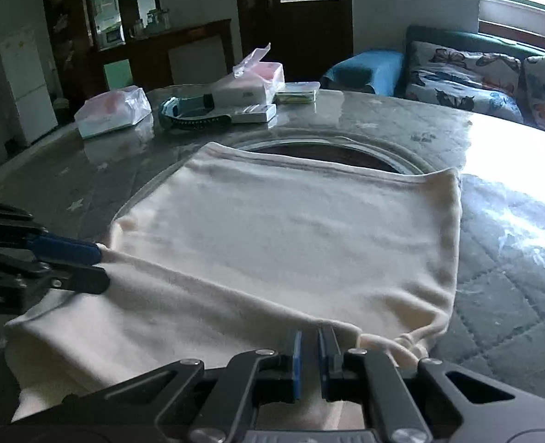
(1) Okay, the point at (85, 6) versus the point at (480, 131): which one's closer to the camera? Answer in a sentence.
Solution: Of the point at (85, 6) and the point at (480, 131), the lower depth value goes to the point at (480, 131).
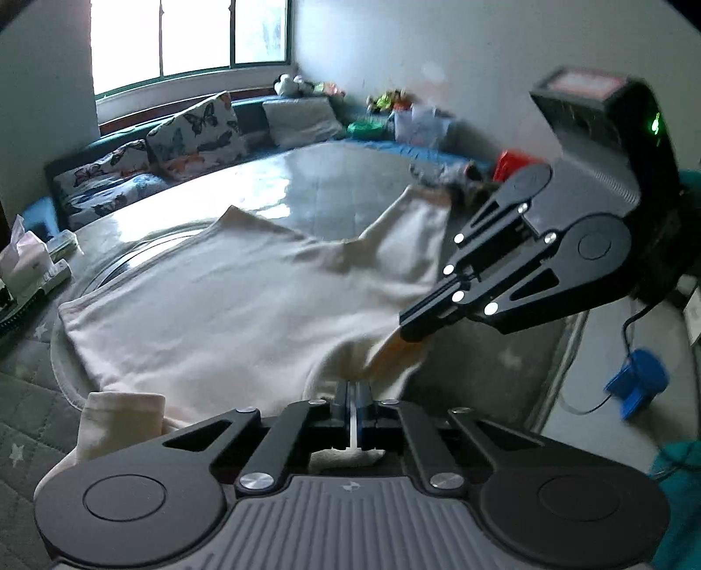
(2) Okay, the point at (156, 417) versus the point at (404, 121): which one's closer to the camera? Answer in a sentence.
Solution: Of the point at (156, 417) and the point at (404, 121), the lower depth value goes to the point at (156, 417).
